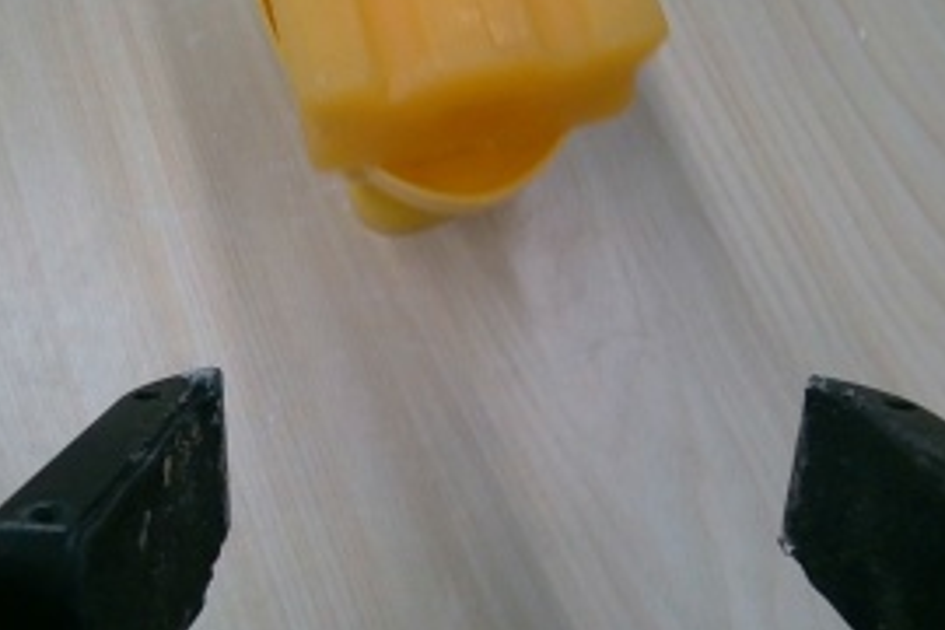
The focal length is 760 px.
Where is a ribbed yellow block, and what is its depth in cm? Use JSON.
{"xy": [467, 43], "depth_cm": 13.6}
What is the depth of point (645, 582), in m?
0.202
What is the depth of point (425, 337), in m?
0.215
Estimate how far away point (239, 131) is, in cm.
22.7
